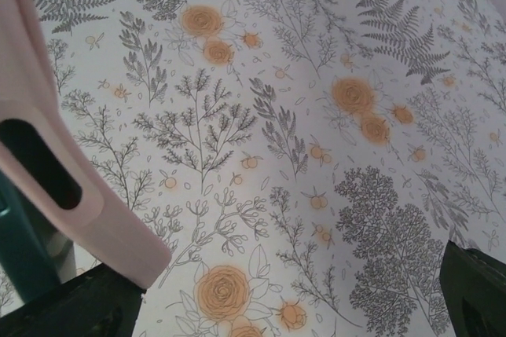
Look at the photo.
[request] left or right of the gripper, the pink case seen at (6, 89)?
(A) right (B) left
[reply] B
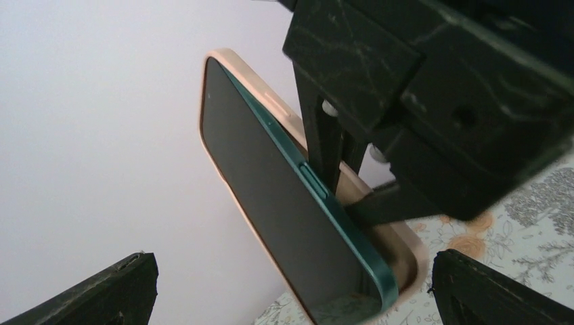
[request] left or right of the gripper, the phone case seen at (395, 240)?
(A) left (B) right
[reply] B
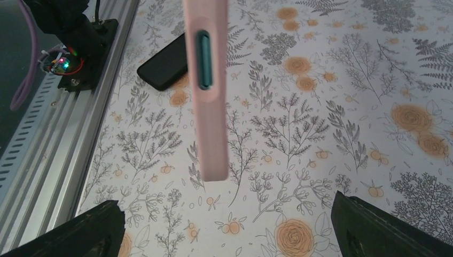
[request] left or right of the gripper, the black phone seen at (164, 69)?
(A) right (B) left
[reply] B
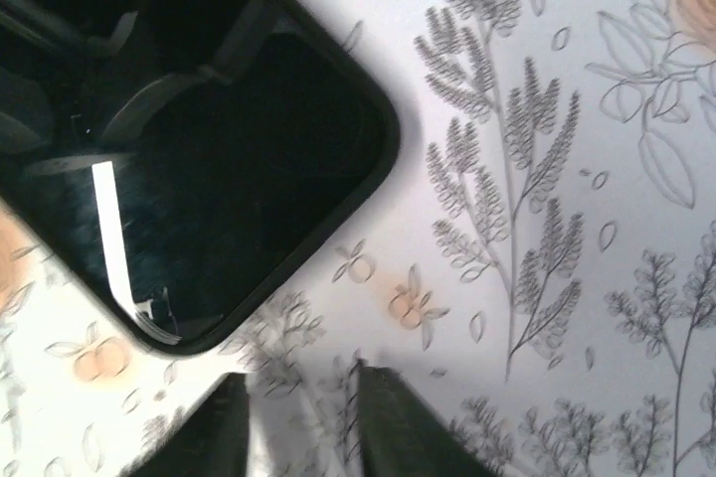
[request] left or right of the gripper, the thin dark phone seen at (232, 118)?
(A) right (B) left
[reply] B
